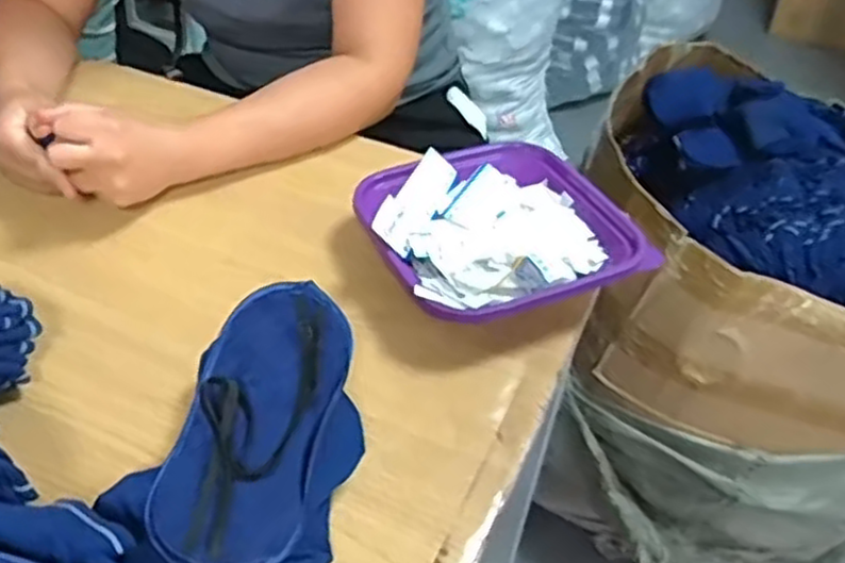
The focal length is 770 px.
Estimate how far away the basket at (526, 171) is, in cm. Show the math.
Endpoints: (353, 196), (661, 263)
Physical size ≈ 24.7 cm
Apparent size = sqrt((661 - 353)^2 + (263 - 196)^2) = 315 px
Distance from the camera = focal length * physical size / apparent size = 770 * 24.7 / 315 = 60.4 cm
